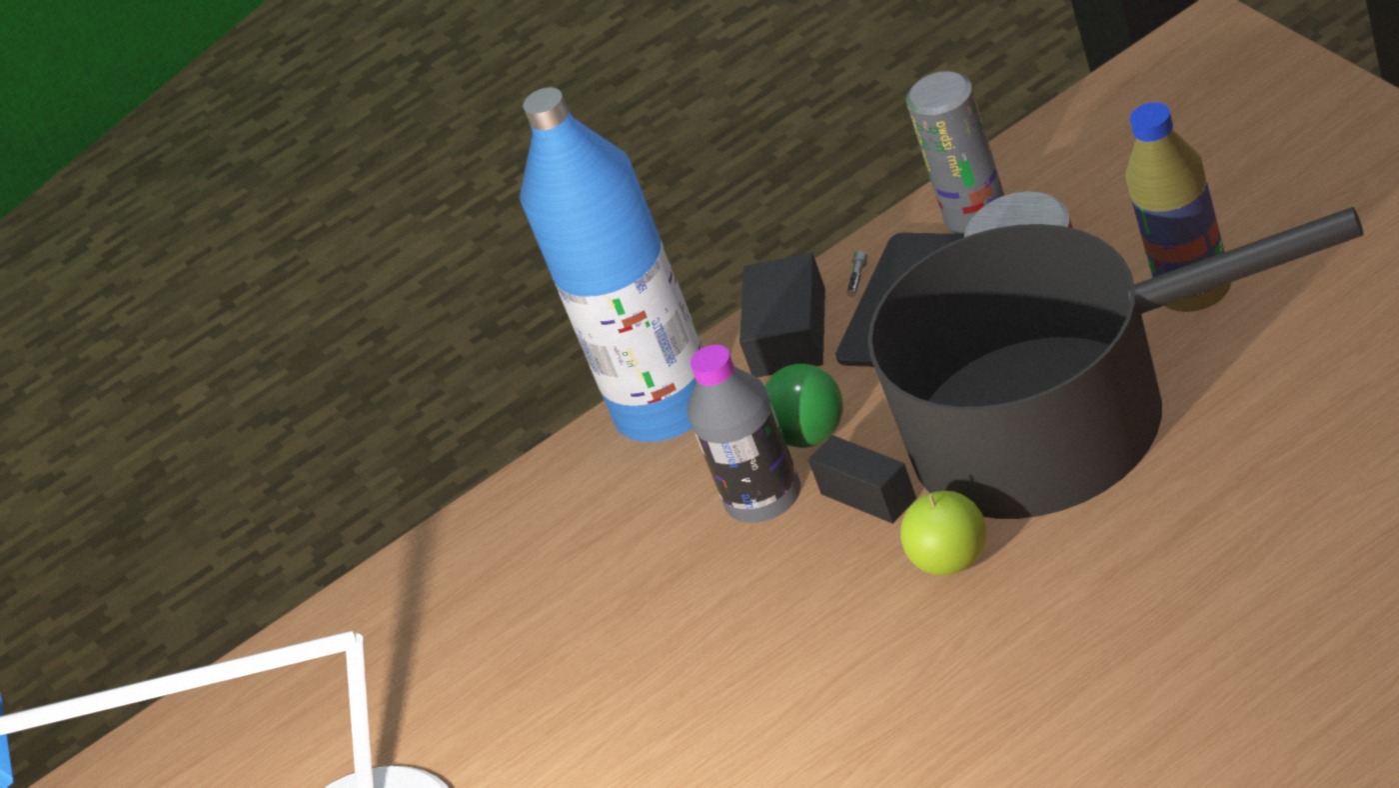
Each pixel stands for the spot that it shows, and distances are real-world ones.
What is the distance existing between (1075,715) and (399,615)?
0.564 metres

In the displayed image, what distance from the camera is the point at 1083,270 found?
2537mm

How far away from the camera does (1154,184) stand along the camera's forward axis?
8.231 ft

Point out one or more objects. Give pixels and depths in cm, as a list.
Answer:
- bolt [856,272]: 272.2 cm
- ball [805,404]: 255.5 cm

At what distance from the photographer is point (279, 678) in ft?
8.467

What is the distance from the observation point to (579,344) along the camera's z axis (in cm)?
428.0

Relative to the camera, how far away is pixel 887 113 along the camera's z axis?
14.590 ft

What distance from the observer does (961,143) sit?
2663 millimetres

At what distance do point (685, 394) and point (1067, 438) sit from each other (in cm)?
34.9

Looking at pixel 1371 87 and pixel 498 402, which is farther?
pixel 498 402

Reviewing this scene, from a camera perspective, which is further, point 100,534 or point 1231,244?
point 100,534

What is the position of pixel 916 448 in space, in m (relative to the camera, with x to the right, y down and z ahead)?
(0.160, 0.040, 2.483)

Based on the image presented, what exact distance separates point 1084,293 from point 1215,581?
28.6cm

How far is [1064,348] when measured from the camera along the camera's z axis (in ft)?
8.499

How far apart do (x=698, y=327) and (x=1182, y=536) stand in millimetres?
1865

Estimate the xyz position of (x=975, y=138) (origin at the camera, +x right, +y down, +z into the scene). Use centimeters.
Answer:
(21.9, -20.2, 266.9)

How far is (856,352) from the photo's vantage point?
2.651 m

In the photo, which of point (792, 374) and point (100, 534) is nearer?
point (792, 374)
